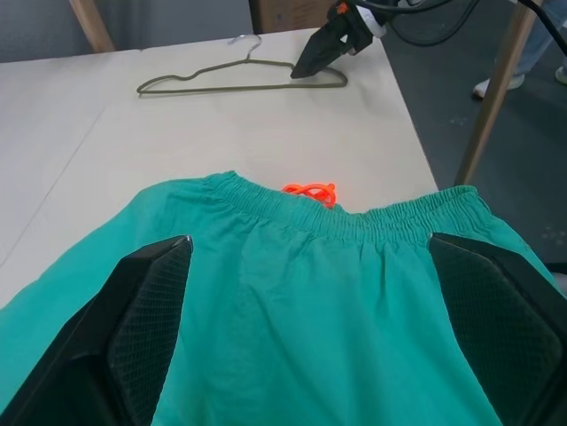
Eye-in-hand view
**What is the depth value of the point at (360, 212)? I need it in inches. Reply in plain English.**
The point at (360, 212) is at a depth of 11.3 in.

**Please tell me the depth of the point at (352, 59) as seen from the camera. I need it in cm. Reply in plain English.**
Looking through the camera, the point at (352, 59) is about 45.9 cm away.

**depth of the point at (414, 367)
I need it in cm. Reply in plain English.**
Along the camera's viewing axis, the point at (414, 367) is 19.0 cm out.

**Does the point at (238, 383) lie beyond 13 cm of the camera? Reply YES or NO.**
YES

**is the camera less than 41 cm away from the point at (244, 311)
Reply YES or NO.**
YES

